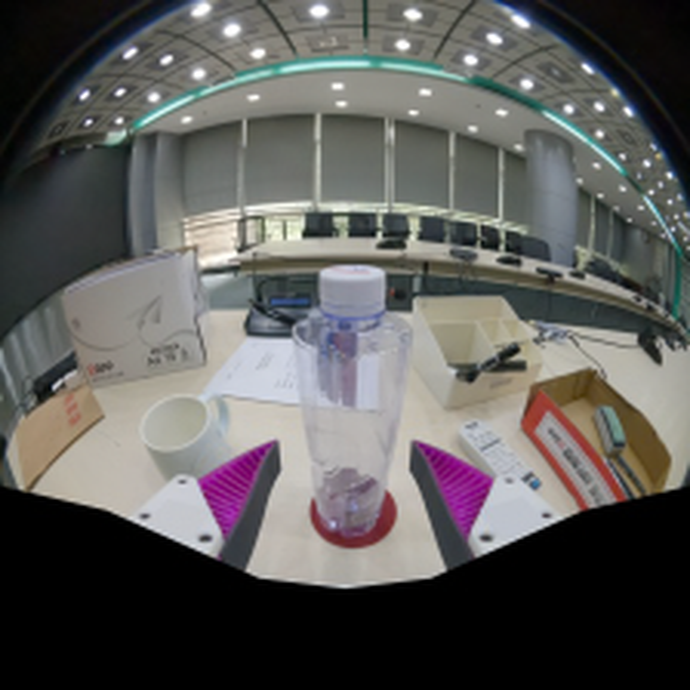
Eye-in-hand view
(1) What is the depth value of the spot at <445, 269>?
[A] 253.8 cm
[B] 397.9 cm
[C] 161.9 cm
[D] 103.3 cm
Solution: C
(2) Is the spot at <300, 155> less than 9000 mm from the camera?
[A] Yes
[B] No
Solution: A
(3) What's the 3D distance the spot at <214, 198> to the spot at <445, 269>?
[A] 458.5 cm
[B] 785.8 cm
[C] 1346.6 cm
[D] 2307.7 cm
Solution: A
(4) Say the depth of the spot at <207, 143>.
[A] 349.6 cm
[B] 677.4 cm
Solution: A
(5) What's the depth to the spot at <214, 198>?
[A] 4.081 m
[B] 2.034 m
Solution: A
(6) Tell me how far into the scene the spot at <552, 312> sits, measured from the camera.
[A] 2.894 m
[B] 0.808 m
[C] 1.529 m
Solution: A
